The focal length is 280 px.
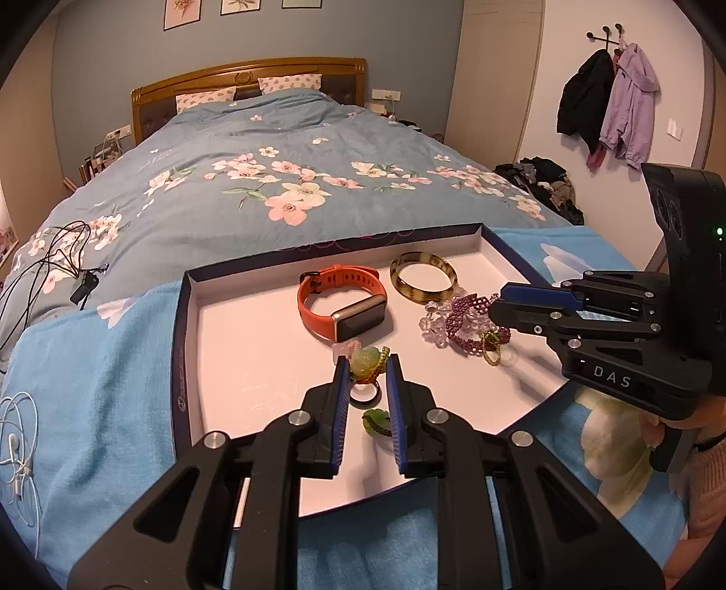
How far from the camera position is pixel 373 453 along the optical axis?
0.454 ft

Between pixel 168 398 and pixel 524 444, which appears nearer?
pixel 524 444

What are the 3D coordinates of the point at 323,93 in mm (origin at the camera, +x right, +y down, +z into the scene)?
(-286, -1317, 1491)

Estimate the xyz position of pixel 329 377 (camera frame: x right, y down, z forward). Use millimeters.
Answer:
(-24, 54, 172)

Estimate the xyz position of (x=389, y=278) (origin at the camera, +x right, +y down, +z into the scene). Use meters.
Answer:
(0.021, -0.013, 0.247)

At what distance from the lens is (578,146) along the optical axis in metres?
1.126

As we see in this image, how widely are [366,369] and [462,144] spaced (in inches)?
100.16

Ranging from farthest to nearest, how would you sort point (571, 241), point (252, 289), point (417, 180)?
point (417, 180), point (571, 241), point (252, 289)

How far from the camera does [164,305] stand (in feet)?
0.644

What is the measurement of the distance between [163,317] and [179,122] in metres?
1.748

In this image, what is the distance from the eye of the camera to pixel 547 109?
1222 millimetres

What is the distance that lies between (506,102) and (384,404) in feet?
7.309

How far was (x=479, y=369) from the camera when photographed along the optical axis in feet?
0.607

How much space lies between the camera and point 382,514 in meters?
0.112

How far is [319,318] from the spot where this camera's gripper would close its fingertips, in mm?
62

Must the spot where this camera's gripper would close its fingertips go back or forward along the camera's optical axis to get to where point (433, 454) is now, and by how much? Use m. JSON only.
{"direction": "back", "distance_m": 0.064}

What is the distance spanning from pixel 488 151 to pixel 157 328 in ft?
7.616

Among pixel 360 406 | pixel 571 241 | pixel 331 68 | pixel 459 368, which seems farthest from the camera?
pixel 331 68

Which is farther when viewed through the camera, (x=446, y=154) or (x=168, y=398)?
(x=446, y=154)

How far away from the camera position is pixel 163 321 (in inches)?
7.25

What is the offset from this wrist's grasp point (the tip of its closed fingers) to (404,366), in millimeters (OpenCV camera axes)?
(26, 15, 53)

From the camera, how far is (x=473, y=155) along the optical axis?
2022 mm

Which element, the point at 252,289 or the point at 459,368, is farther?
the point at 252,289

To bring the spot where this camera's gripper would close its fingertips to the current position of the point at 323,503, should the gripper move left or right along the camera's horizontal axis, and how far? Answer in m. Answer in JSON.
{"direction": "left", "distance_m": 0.022}

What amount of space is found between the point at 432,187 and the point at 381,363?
624 mm

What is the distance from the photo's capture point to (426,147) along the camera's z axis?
976mm

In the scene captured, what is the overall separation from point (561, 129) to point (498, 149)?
0.648 metres
